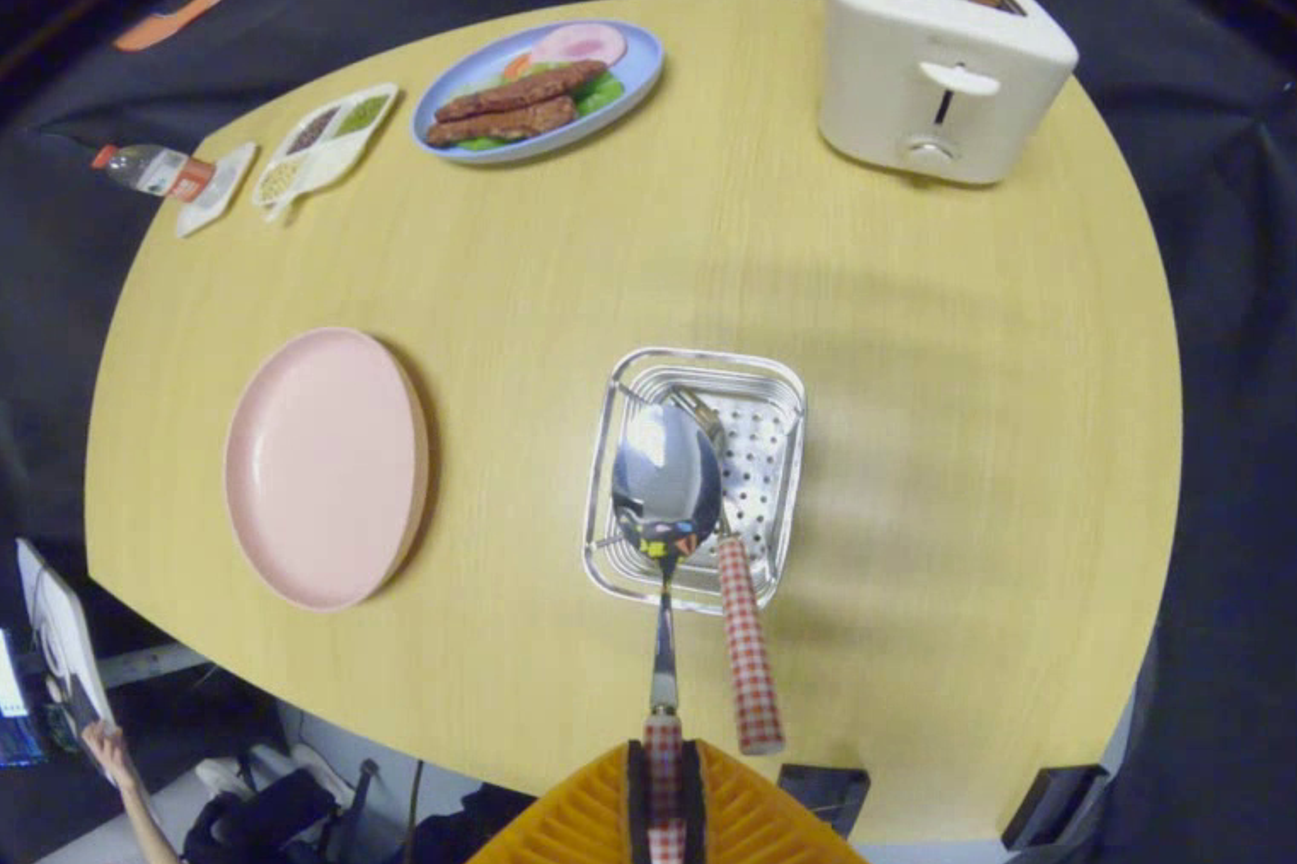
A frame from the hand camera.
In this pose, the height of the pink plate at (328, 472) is 2.1 cm.
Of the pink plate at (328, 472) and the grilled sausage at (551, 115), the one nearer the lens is the grilled sausage.
